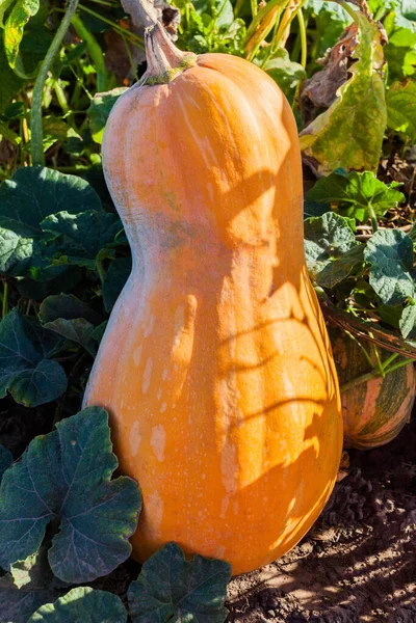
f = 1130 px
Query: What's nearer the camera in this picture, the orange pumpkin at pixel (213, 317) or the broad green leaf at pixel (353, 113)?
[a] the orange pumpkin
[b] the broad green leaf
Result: a
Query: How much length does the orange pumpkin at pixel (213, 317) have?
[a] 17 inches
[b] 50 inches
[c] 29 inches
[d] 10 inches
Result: a
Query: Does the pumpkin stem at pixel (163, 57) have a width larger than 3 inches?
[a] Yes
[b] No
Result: b
